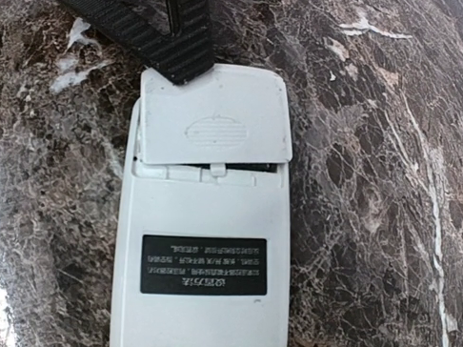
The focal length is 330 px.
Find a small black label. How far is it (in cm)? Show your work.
Pixel: (191, 266)
Endpoints: (141, 264), (266, 268)
Size in the image = √((266 - 141)² + (268 - 264)²) = 125 px
True size ≈ 3.6 cm
Distance = focal length · true size / size in the image = 330 · 3.6 / 125 = 9.5 cm
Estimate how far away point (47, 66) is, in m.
0.12
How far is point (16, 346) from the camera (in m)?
0.09
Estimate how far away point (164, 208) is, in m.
0.10
